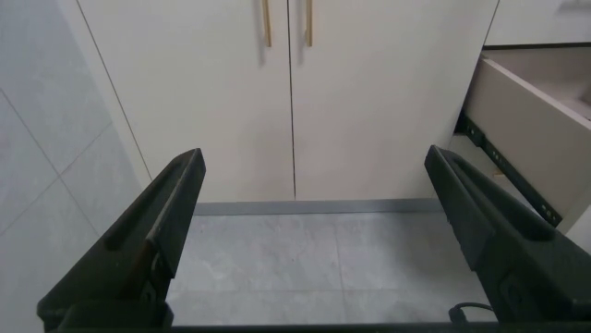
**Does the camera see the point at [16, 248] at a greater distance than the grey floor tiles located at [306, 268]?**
No.

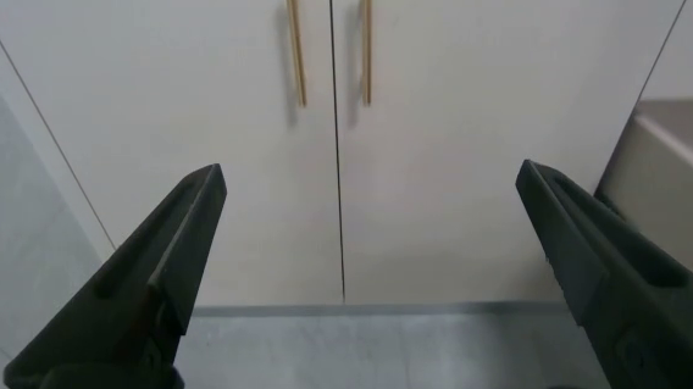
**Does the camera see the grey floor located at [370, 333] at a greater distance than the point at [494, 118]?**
Yes.

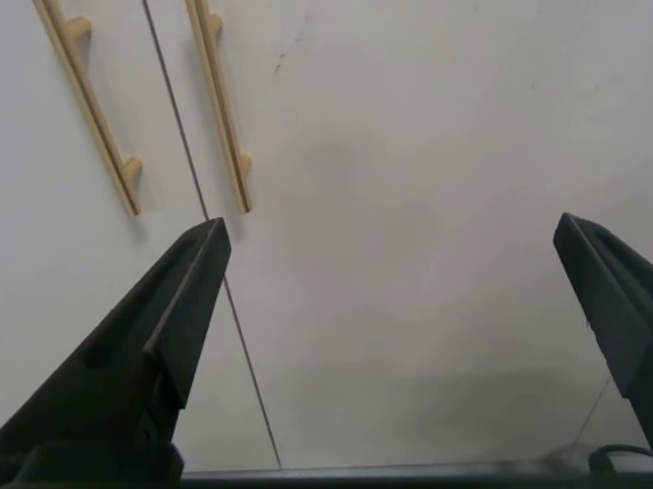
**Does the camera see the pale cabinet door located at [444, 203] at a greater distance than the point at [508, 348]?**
No.

